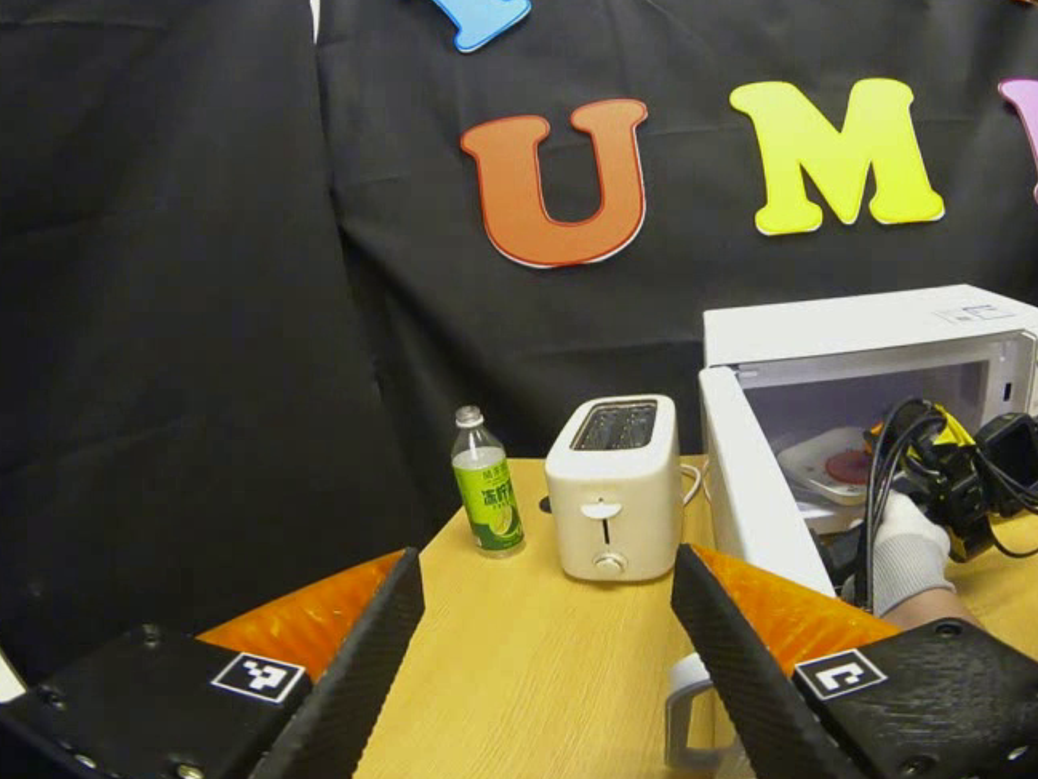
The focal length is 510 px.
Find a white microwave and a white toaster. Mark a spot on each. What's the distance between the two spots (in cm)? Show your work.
White microwave: at (891, 325), depth ≈ 45.5 cm
White toaster: at (611, 483), depth ≈ 43.2 cm
Offset in the image plane ≈ 34.2 cm
Depth offset = 45.5 − 43.2 = 2.3 cm
Total distance = √(offset in the image plane² + depth offset²) = √(34.2² + 2.3²) = 34.3 cm
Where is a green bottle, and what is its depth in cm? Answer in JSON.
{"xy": [488, 483], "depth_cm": 51.1}
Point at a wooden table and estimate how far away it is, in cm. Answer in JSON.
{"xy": [533, 707], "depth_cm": 30.7}
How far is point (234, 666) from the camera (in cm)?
6.1
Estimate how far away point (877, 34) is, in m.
0.631
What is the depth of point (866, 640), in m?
0.075
